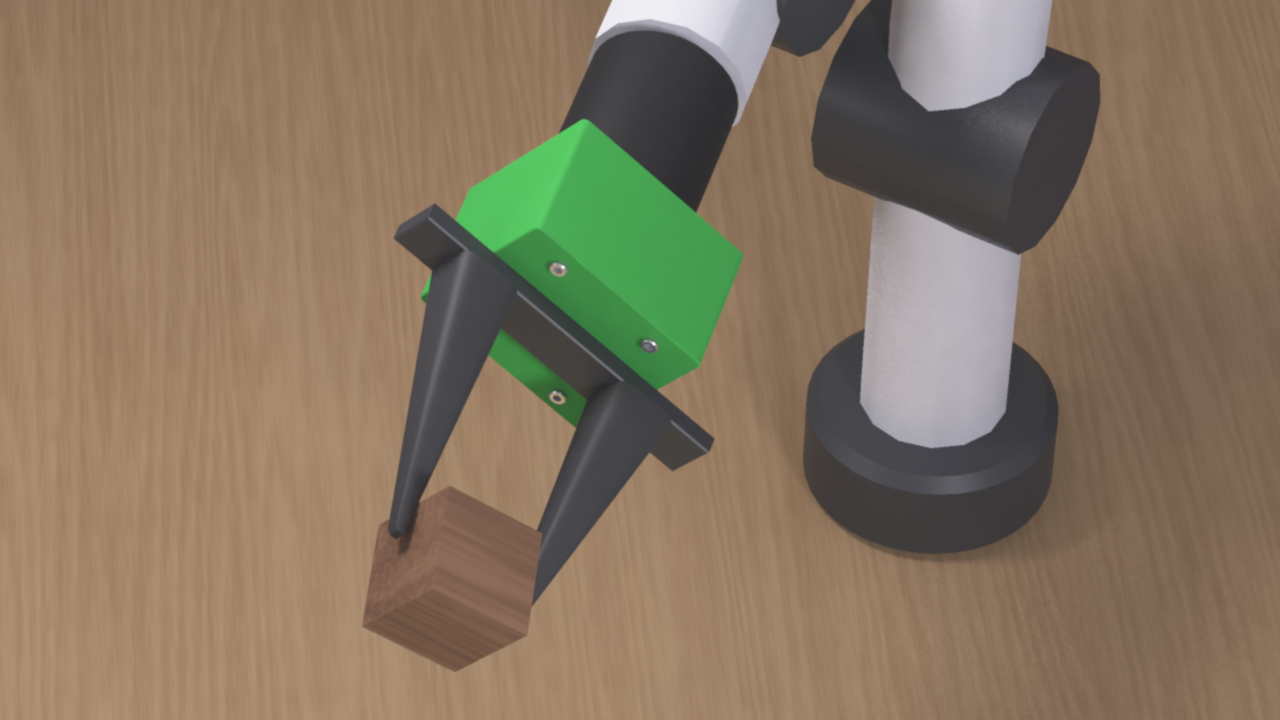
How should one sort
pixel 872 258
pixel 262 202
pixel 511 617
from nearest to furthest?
1. pixel 511 617
2. pixel 872 258
3. pixel 262 202

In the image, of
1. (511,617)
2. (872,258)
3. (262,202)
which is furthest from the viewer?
(262,202)

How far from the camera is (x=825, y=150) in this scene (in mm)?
1502

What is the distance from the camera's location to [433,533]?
50.30 inches

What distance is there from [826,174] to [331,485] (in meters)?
0.204

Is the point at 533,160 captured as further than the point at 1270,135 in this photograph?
No

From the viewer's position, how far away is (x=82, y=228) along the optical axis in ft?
5.548

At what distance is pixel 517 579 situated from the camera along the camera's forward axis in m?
1.285

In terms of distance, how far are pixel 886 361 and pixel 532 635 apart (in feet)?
0.461

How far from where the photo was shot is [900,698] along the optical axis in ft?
5.064

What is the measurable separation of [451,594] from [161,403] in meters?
0.381

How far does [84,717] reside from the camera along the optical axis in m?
1.531

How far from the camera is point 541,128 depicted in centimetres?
173.3

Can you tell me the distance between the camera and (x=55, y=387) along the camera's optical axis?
163.5 cm

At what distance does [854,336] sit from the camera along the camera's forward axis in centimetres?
160.9

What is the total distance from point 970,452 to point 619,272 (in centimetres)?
26.8

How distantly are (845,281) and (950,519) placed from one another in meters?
0.135

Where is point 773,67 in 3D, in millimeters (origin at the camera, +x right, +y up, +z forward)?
(47, 104, 1758)

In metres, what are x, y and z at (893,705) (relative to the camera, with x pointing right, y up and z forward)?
(0.079, -0.107, 1.541)

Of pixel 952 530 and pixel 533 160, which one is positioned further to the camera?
pixel 952 530

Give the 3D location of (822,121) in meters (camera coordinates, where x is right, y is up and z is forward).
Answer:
(0.055, 0.072, 1.497)

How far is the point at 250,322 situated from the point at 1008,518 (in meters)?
0.267

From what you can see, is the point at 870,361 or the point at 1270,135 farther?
the point at 1270,135
